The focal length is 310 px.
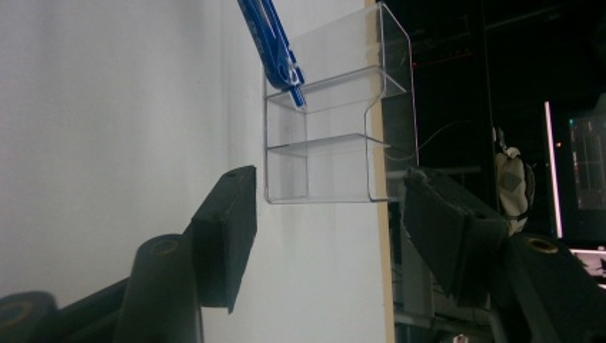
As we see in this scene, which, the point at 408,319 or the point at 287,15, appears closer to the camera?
the point at 287,15

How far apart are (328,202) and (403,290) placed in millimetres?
1638

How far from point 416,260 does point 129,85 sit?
1660 mm

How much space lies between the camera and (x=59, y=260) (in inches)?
5.16

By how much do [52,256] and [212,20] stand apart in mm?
168

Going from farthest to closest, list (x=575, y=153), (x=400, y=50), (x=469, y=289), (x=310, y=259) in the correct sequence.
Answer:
(x=575, y=153), (x=310, y=259), (x=400, y=50), (x=469, y=289)

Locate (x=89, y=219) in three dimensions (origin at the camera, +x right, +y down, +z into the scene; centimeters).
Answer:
(-9.8, 2.2, 14.1)

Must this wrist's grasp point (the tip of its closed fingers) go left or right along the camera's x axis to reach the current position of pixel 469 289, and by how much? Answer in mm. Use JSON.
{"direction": "right", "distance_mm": 31}

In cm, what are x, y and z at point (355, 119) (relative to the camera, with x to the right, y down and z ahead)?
(3.3, -3.3, 19.8)

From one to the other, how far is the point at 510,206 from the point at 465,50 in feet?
3.064

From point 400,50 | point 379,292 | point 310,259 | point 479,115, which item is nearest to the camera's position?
point 400,50

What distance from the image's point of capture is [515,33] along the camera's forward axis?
162.7 centimetres

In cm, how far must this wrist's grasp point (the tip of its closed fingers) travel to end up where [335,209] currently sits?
21.6

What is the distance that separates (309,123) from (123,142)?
11.6 centimetres

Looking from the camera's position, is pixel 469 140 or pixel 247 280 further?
pixel 469 140

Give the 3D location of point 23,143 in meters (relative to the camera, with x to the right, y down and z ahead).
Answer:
(-0.113, -0.011, 0.125)

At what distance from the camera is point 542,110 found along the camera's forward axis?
56.21 inches

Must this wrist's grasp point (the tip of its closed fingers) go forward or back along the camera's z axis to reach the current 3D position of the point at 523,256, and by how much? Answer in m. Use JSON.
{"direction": "back", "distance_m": 0.050}

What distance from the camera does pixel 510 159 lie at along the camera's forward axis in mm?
1105

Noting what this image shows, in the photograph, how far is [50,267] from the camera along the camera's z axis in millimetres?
128

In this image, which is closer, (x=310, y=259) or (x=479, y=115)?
(x=310, y=259)

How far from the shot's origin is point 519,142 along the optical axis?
1449 mm

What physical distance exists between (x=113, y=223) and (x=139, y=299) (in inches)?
4.82

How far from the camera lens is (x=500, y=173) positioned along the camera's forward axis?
1093 mm

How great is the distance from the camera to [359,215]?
0.368m

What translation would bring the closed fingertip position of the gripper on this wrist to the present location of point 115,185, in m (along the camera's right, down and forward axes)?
(-0.101, 0.000, 0.039)

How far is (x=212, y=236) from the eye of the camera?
0.064 meters
